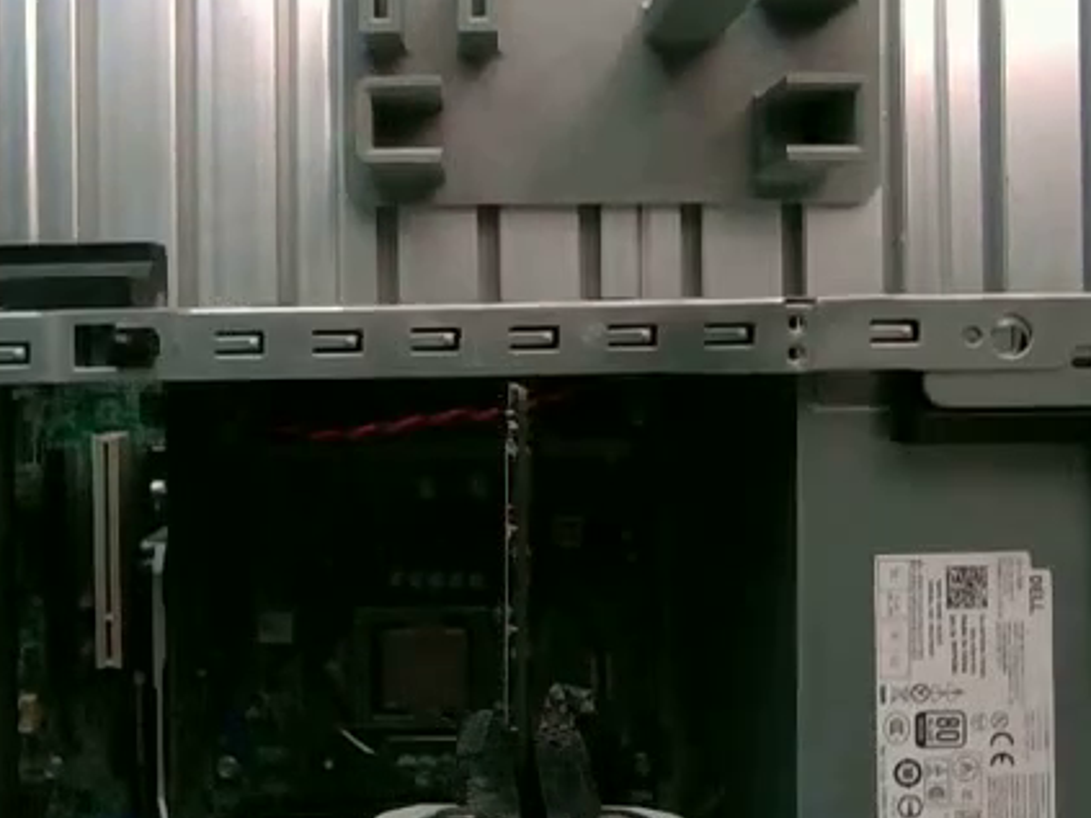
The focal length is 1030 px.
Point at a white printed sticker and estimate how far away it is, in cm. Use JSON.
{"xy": [963, 620], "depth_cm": 24.3}
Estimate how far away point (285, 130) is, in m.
0.399
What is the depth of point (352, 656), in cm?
38.3
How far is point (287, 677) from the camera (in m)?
0.385
